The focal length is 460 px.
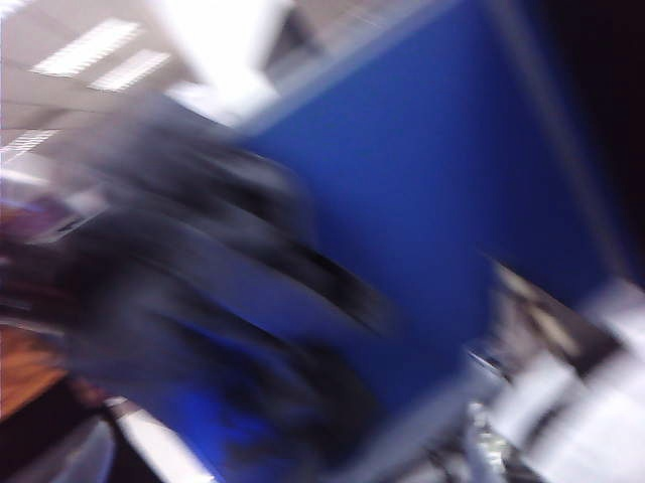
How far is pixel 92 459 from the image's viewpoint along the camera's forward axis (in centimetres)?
9.1
